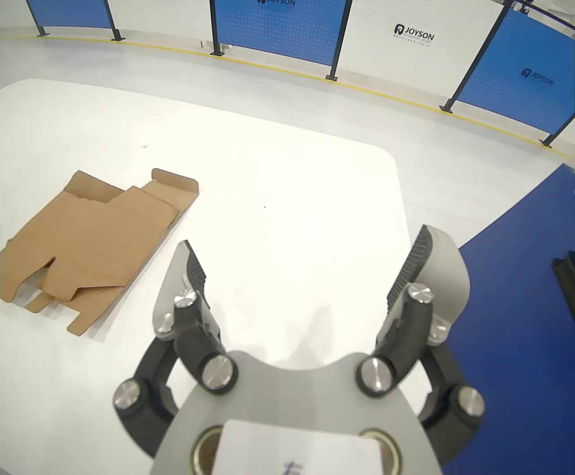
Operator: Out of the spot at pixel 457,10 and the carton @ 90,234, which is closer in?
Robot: The carton @ 90,234.
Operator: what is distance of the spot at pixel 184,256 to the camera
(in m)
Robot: 0.097 m.
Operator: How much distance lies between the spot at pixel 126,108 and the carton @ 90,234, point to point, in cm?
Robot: 36.5 cm.
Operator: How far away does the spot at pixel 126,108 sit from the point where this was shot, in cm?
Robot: 43.5 cm.
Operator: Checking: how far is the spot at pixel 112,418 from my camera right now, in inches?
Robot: 6.4 in.
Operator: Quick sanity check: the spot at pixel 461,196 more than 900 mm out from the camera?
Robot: Yes.
